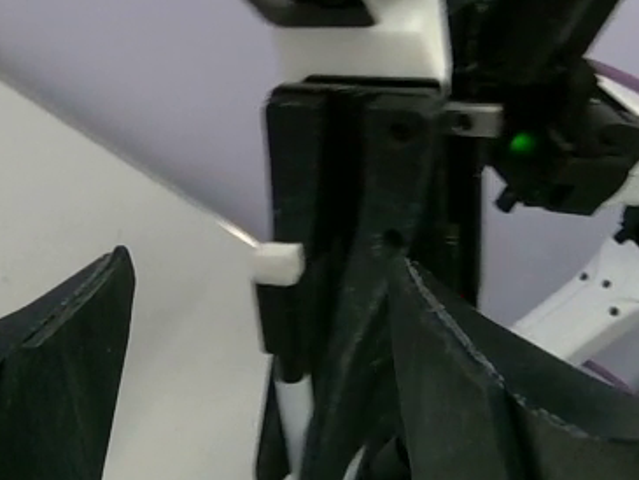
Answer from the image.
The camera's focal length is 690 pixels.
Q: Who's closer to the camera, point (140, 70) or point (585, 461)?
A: point (585, 461)
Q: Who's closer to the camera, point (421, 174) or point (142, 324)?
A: point (421, 174)
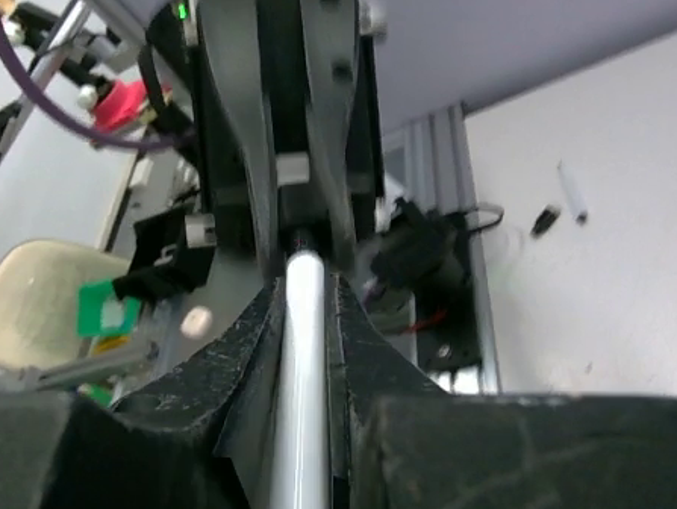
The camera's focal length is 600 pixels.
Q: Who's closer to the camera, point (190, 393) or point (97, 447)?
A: point (97, 447)
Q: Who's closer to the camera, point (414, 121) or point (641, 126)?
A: point (641, 126)
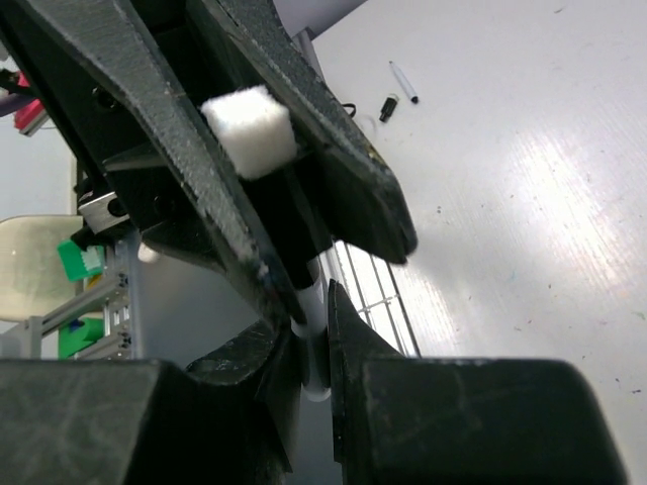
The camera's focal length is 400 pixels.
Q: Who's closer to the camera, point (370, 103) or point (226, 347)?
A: point (226, 347)
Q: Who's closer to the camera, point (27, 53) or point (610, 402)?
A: point (27, 53)
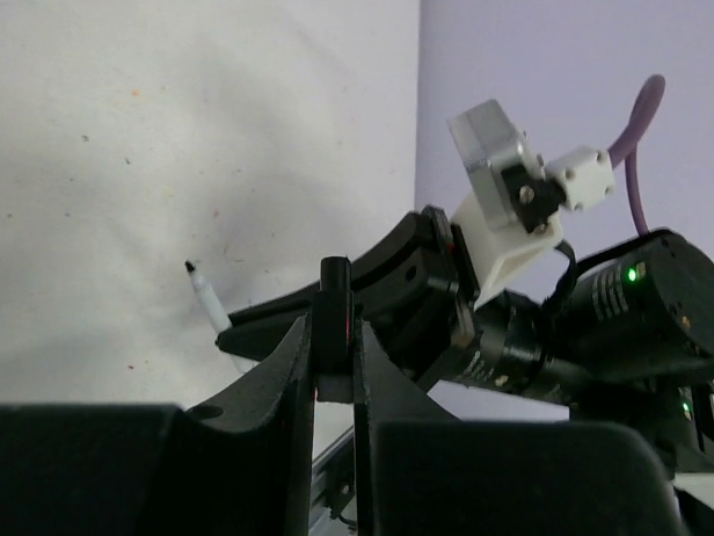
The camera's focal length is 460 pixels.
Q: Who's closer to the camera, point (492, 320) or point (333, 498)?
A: point (492, 320)
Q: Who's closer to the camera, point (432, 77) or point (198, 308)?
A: point (198, 308)
